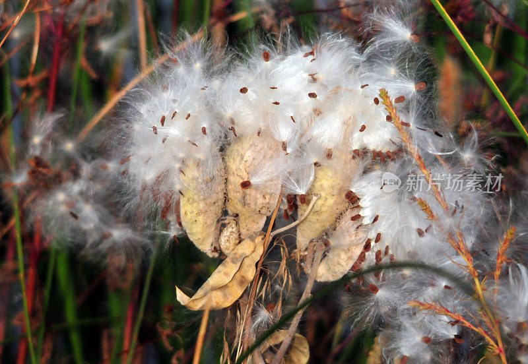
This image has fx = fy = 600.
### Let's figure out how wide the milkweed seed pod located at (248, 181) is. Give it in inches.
Looks like 1.6 in.

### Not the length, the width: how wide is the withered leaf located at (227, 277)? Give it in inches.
About 1.1 in across.

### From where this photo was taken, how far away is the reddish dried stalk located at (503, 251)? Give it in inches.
Roughly 16.4 in.

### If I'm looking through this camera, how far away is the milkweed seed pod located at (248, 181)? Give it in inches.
The camera is 17.2 in from the milkweed seed pod located at (248, 181).

